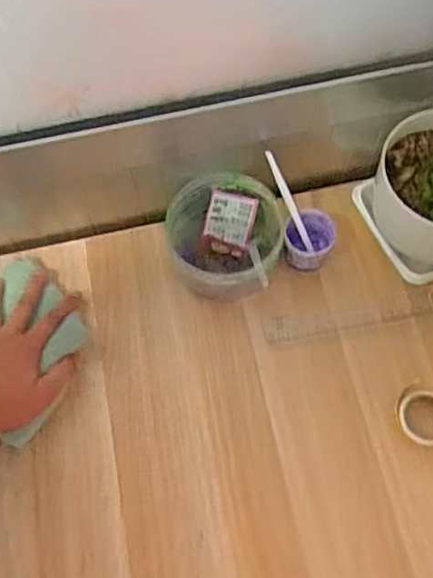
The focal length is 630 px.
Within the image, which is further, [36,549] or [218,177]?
[218,177]

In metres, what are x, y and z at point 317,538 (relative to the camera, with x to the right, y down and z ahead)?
(0.090, 0.222, 0.582)

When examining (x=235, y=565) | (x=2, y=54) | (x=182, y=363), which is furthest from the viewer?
(x=182, y=363)

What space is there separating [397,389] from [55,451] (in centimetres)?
32.8

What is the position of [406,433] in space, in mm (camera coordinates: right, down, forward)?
(178, 134, 600)

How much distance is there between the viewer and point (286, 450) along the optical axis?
0.610m

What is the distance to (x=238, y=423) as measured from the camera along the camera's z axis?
619 mm

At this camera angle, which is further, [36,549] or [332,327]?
[332,327]

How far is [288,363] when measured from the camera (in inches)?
25.06

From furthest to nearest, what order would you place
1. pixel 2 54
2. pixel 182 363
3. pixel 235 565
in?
pixel 182 363, pixel 235 565, pixel 2 54

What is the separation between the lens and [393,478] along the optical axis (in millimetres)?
593

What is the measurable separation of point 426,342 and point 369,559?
20.8 cm

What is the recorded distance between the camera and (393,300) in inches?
25.61

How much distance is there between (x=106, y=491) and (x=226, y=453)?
0.115m

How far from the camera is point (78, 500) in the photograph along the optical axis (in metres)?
0.590

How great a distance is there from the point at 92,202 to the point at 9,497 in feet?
0.945

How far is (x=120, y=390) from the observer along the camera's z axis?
2.039 ft

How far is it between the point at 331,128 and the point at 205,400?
0.297m

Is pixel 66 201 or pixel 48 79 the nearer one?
pixel 48 79

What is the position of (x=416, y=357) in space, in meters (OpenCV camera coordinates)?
(0.198, 0.067, 0.627)

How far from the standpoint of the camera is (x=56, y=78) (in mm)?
471

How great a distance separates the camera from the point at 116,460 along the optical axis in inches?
23.71

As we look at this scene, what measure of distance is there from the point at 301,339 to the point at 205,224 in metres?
0.157
